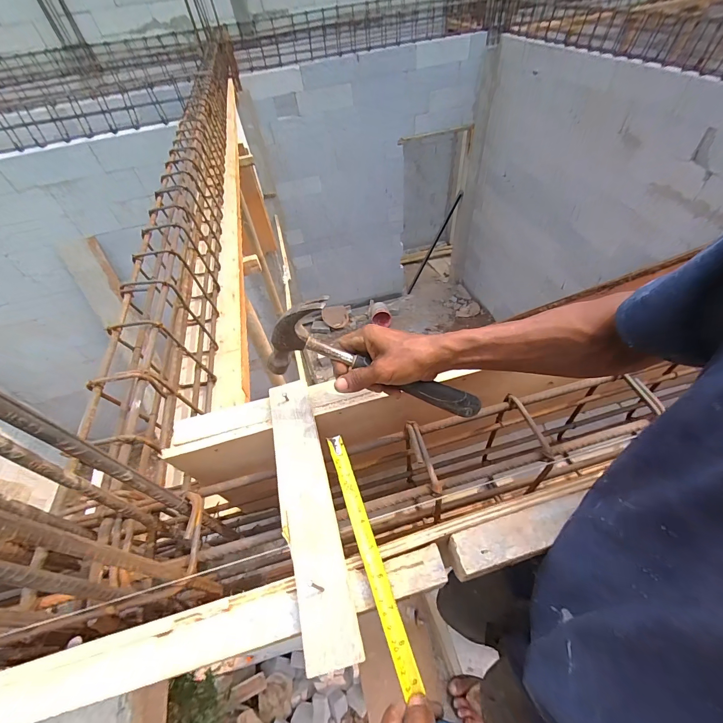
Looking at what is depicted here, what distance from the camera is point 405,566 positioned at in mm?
330

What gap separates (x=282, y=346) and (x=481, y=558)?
11.62 inches

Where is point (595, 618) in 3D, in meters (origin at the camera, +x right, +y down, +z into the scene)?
(0.178, 0.196, 0.258)

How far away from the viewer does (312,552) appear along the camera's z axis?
1.093 feet

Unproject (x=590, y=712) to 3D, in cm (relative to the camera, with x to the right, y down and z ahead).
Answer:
(15.7, 24.0, 23.2)

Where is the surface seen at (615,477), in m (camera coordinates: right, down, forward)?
(0.220, 0.101, 0.295)

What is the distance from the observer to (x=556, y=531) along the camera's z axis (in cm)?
33.6

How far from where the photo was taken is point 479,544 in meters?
0.337

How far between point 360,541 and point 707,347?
341mm

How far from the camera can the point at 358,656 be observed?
27.9cm

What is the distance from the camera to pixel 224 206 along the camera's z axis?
144.0 cm

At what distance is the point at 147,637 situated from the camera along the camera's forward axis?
31.1 cm

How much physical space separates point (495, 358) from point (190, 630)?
39.0 centimetres

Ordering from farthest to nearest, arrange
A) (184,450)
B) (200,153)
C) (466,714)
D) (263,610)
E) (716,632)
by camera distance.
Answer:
(200,153), (466,714), (184,450), (263,610), (716,632)

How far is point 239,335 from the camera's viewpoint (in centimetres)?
96.3

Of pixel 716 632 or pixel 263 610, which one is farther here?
pixel 263 610

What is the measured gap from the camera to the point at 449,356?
0.350m

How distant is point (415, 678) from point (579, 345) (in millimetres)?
328

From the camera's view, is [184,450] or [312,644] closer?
[312,644]

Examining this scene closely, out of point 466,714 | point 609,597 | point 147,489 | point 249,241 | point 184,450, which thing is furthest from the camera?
point 249,241

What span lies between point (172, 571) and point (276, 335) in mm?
266

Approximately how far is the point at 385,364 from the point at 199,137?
1664 mm

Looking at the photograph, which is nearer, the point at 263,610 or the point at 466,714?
the point at 263,610
